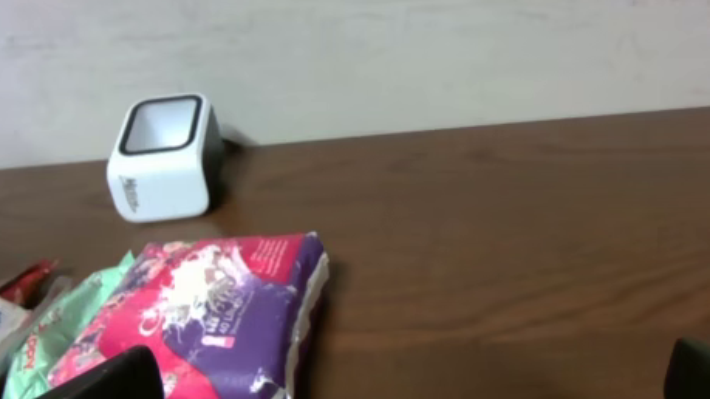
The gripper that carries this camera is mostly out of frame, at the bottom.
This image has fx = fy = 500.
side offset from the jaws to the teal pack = left by 0.200 m
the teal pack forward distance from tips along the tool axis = 0.157 m
